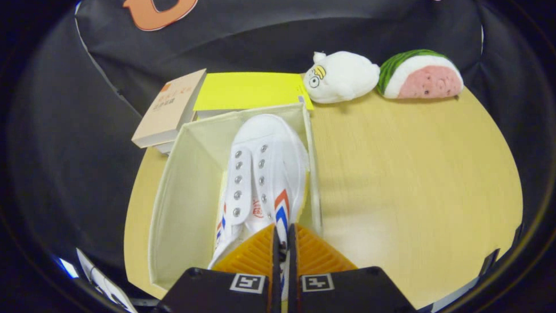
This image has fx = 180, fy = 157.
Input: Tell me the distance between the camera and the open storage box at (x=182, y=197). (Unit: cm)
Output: 23 cm.
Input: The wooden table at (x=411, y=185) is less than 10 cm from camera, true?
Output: No.
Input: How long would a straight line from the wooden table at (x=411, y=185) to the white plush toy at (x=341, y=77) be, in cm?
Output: 29 cm.
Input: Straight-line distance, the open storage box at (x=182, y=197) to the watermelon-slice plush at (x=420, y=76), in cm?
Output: 56 cm.
